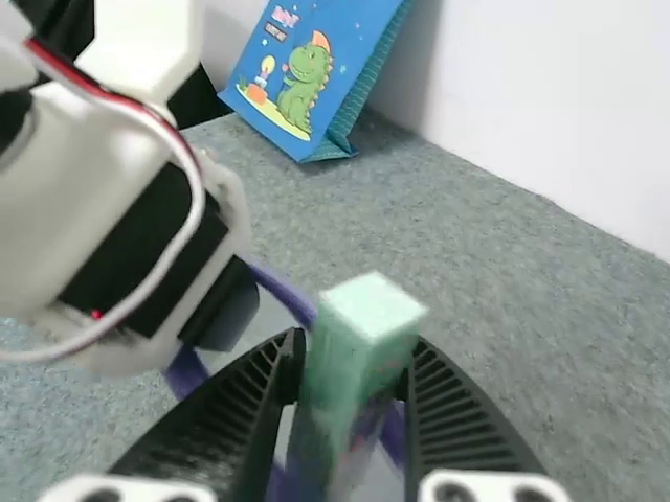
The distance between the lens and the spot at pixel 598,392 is 32.5 cm.
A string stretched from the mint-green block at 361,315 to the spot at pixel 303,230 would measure 35.7 cm.
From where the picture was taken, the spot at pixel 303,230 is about 45.6 cm away.
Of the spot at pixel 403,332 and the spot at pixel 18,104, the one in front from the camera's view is the spot at pixel 18,104.
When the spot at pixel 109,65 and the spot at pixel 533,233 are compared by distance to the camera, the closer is the spot at pixel 109,65.
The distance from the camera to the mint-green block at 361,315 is 10.4 cm.
